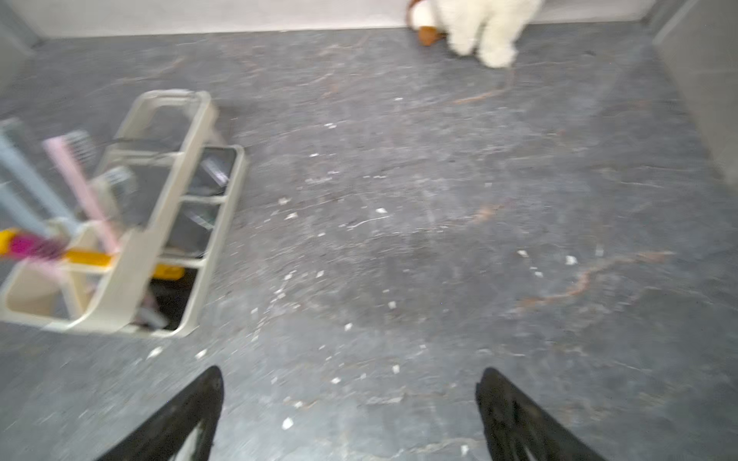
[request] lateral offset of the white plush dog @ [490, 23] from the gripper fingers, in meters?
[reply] Right 0.176 m
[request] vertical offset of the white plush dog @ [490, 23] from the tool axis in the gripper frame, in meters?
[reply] Up 0.165 m
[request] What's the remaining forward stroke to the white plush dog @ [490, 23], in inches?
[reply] 14.2 in
